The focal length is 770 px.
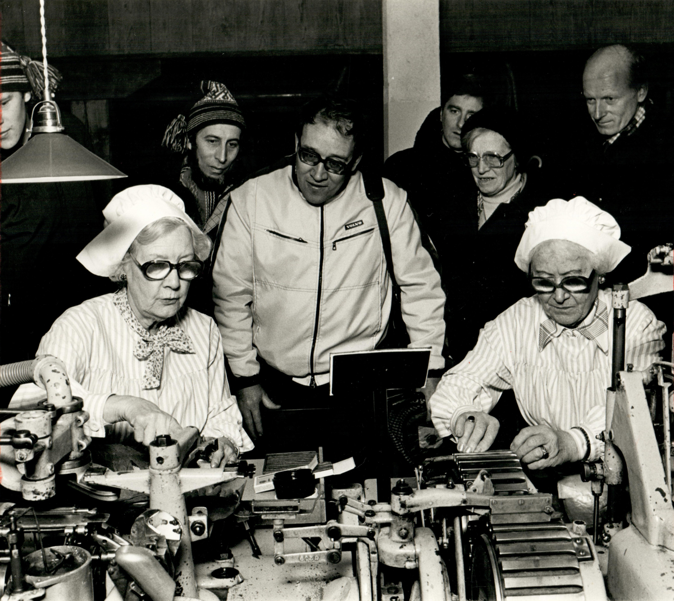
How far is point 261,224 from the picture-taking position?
10.3 ft

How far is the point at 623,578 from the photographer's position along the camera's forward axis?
1.67 meters

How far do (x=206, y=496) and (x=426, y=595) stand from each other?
2.12ft

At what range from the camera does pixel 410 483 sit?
2.20 metres

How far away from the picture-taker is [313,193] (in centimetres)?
309

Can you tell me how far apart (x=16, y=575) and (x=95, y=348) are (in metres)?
1.08

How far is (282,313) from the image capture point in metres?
3.20

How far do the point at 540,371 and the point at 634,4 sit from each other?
232 centimetres

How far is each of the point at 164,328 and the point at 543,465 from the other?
1280 millimetres

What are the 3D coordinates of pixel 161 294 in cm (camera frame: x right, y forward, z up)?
(-55, 241, 2)

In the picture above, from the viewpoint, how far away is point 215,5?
3998 millimetres

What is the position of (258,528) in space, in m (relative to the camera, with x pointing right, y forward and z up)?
(-0.22, 2.11, -0.63)

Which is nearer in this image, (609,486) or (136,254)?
(609,486)

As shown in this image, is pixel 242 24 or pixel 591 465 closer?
pixel 591 465

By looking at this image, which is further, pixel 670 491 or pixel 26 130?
pixel 26 130

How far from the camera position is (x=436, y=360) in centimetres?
317

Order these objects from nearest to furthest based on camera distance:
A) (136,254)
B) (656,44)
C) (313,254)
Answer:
(136,254) < (313,254) < (656,44)

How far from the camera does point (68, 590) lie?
4.75 ft

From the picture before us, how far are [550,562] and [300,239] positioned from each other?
183cm

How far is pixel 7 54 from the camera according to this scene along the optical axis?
11.0 feet

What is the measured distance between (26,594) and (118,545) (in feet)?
0.68

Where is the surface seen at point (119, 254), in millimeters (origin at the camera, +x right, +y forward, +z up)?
(-679, 2404, 142)

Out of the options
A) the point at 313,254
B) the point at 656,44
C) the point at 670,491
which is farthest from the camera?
the point at 656,44
